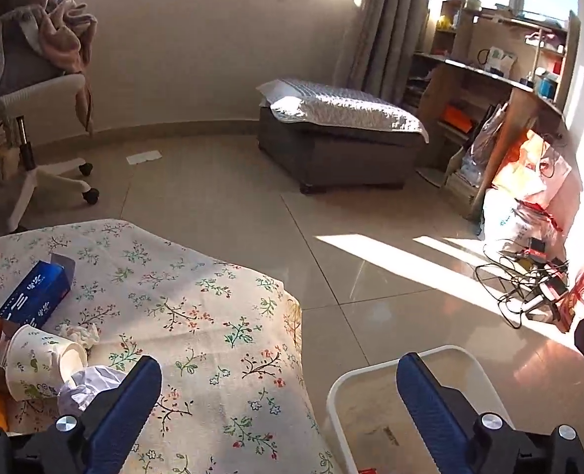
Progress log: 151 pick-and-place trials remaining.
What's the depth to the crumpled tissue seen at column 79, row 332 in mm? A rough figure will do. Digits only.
256
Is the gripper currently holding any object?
No, the gripper does not appear to be holding anything.
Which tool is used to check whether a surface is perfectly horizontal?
A spirit level
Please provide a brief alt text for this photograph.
A robotic gripper's view of a sunlit room, with assorted items on a patterned cloth beside a pale container.
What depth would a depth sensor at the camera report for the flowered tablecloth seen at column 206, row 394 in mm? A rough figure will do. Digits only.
247
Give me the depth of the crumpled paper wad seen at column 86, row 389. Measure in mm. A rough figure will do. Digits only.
161
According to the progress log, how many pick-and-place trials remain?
There are 151 pick-and-place trials remaining.
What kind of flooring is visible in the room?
The room has a smooth, tiled floor.
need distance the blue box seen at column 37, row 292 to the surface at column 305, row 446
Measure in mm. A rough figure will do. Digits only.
344
